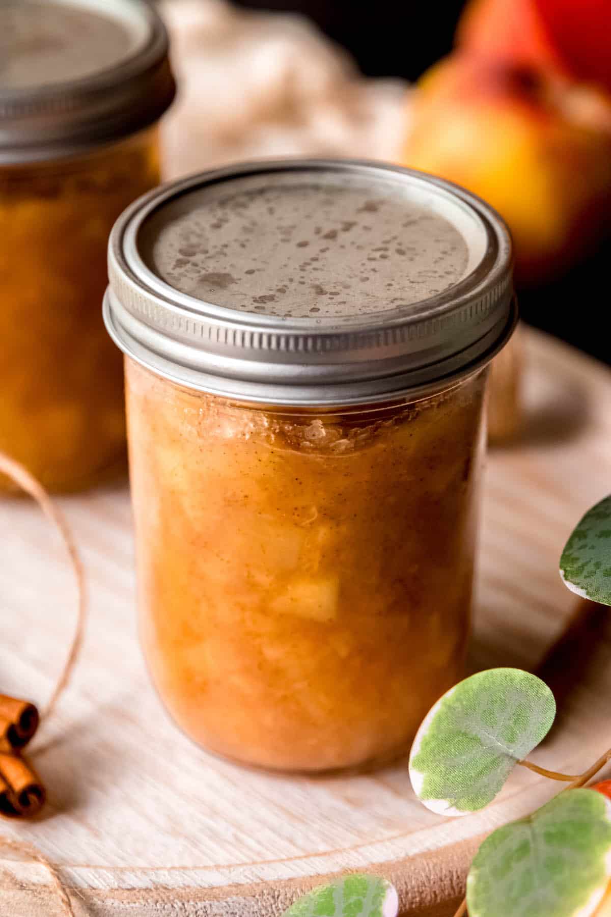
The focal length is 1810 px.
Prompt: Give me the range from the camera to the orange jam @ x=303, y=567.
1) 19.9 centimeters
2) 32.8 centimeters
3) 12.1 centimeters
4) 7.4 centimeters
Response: 2)

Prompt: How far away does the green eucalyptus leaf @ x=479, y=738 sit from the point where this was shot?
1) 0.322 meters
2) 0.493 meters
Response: 1)

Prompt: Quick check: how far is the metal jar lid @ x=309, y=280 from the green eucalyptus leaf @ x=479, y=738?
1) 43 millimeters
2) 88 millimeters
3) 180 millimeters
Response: 2)

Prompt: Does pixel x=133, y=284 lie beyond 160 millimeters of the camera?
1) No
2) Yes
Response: 2)

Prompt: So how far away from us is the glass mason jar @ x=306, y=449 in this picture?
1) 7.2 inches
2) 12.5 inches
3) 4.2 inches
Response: 2)

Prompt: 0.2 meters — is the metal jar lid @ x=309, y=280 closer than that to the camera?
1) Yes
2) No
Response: 2)

